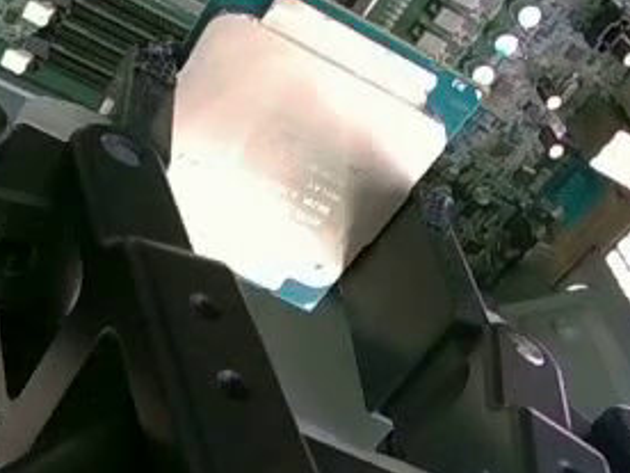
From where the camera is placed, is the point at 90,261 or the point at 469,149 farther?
the point at 469,149

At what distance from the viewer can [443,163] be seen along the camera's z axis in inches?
14.41

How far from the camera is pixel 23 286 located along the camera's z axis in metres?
0.109

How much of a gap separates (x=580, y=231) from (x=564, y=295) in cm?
3.4

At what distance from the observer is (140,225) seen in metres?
0.100

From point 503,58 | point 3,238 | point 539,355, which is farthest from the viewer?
point 503,58

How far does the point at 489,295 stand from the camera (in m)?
0.400

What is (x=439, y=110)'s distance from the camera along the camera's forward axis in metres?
0.164

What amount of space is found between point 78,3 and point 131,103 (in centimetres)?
19.5

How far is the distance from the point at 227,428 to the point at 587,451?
0.159 ft

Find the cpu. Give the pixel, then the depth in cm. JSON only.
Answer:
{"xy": [297, 145], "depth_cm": 15.3}

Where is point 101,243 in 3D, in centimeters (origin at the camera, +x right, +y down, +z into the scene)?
(-2.3, 0.1, 9.5)

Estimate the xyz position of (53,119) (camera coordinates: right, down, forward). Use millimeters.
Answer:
(-36, -16, 121)

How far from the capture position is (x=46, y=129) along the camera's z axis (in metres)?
0.117

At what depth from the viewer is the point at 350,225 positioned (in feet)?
0.516

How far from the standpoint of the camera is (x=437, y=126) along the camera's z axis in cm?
15.7

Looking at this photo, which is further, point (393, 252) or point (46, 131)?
point (393, 252)

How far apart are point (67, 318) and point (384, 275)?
0.223 feet
